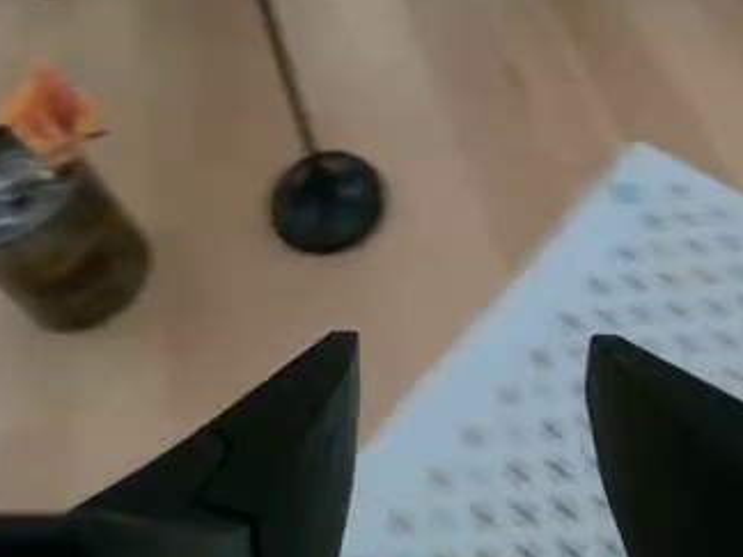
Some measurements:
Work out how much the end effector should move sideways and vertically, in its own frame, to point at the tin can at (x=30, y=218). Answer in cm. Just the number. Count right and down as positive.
-18.5, 5.5

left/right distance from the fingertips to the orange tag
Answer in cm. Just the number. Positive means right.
-18.5

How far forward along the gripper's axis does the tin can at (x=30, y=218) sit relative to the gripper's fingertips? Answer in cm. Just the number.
22.4

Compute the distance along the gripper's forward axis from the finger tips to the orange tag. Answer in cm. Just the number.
26.0

